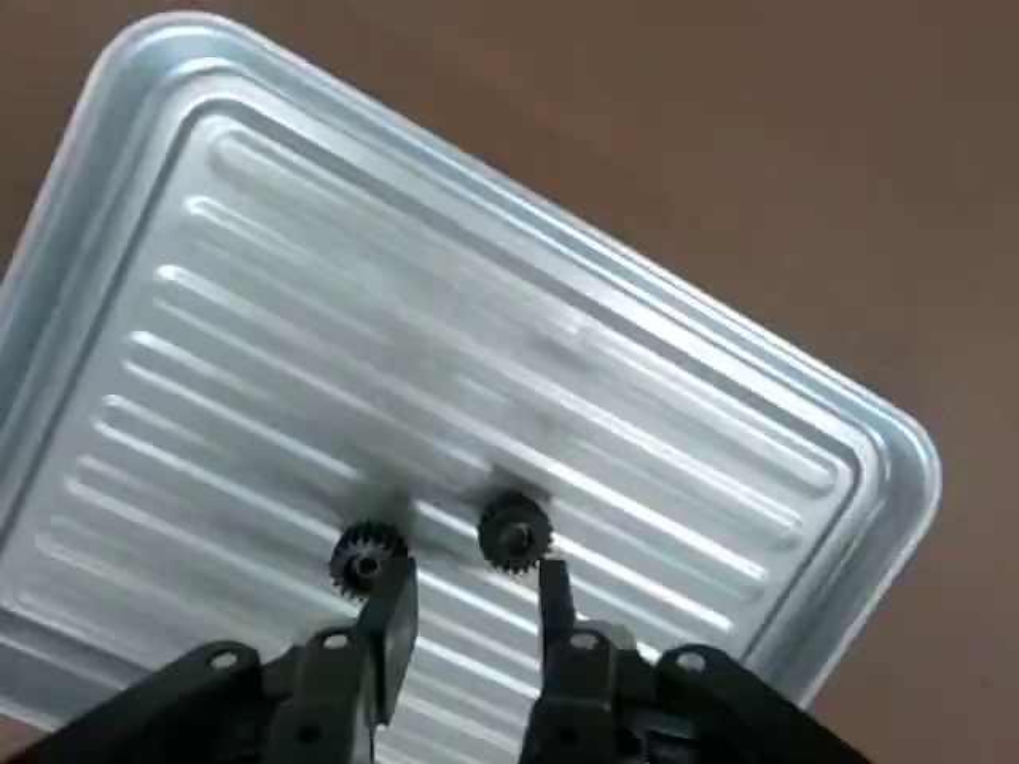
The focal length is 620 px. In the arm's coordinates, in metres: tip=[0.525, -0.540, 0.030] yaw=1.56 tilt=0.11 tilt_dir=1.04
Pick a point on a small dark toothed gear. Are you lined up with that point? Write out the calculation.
Small dark toothed gear: pixel (370, 541)
Going straight down, the gripper lands at: (477, 554)
Error right in the image ≈ -0.030 m
Error up in the image ≈ 0.005 m
Image right, in the arm's axes = (cos(yaw), sin(yaw)) = (cos(1.56), sin(1.56)) = (0.011, 1.000)
Image up, in the arm's axes = (-sin(yaw), cos(yaw)) = (-1.000, 0.011)
Move = error right × image right + error up × image up = -0.030 × (0.011, 1.000) + 0.005 × (-1.000, 0.011) = (-0.005, -0.030) m
Goal = tip + move = (0.525, -0.540) + (-0.005, -0.030) = (0.520, -0.570) m
Length of the move = √((-0.005)² + (-0.030)²) = 0.030 m
Lined up (within 0.02 m)? 0.030 ≥ 0.02, so no
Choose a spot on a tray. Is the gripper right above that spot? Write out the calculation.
Tray: pixel (281, 309)
Going straight down, the gripper lands at: (477, 554)
Error right in the image ≈ -0.052 m
Error up in the image ≈ 0.069 m
Image right, in the arm's axes = (cos(yaw), sin(yaw)) = (cos(1.56), sin(1.56)) = (0.011, 1.000)
Image up, in the arm's axes = (-sin(yaw), cos(yaw)) = (-1.000, 0.011)
Move = error right × image right + error up × image up = -0.052 × (0.011, 1.000) + 0.069 × (-1.000, 0.011) = (-0.070, -0.051) m
Goal = tip + move = (0.525, -0.540) + (-0.070, -0.051) = (0.455, -0.591) m
Length of the move = √((-0.070)² + (-0.051)²) = 0.087 m
Lined up (within 0.02 m)? 0.087 ≥ 0.02, so no
